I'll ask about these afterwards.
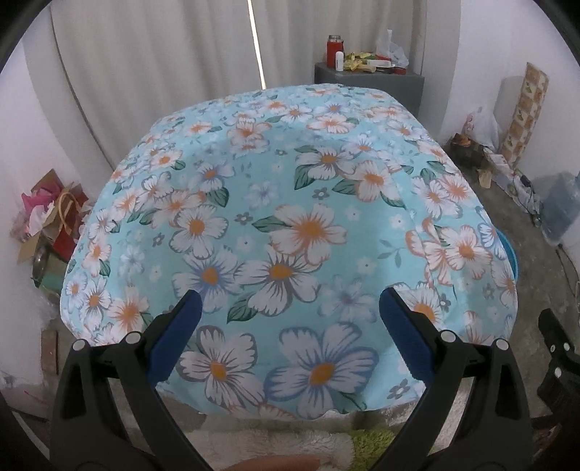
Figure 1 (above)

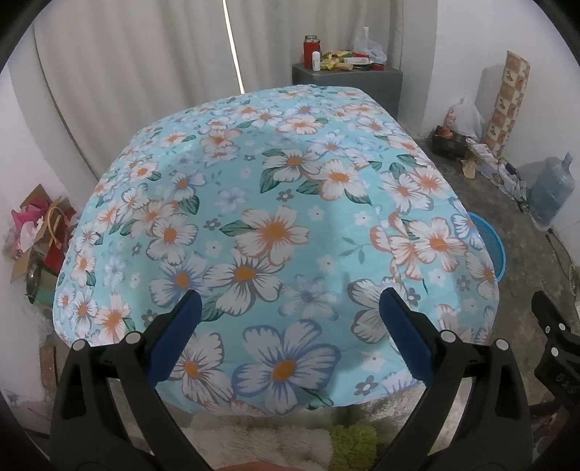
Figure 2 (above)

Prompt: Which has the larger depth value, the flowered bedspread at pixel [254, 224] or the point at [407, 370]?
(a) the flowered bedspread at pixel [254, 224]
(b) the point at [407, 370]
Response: (a)

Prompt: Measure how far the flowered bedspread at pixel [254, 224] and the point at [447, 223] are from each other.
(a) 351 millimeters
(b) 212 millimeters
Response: (b)

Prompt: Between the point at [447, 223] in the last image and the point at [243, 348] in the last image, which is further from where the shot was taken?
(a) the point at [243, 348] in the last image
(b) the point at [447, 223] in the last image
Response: (b)

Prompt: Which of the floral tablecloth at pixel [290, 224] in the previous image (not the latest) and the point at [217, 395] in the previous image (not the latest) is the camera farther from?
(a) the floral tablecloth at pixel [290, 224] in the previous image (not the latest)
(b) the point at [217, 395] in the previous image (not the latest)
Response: (a)

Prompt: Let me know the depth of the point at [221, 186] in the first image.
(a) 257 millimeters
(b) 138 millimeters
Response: (a)

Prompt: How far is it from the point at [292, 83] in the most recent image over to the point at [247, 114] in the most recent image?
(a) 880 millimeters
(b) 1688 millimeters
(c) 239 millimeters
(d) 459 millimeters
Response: (a)

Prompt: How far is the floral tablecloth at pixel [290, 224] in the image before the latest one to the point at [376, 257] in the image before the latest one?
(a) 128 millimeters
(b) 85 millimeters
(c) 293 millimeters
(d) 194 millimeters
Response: (b)

